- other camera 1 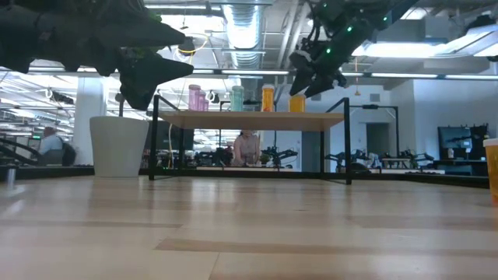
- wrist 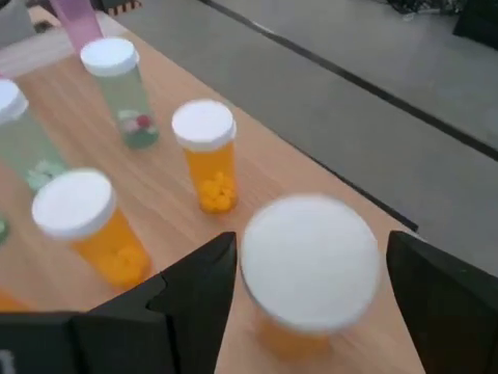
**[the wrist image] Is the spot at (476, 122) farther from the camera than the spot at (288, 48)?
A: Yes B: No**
B

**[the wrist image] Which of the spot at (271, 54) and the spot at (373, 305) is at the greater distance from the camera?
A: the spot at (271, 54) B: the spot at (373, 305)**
A

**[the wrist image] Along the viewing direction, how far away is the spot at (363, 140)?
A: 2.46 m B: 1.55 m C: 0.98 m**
B

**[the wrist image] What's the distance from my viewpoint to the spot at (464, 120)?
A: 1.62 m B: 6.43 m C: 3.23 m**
A

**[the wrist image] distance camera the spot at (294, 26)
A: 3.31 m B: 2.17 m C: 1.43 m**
B

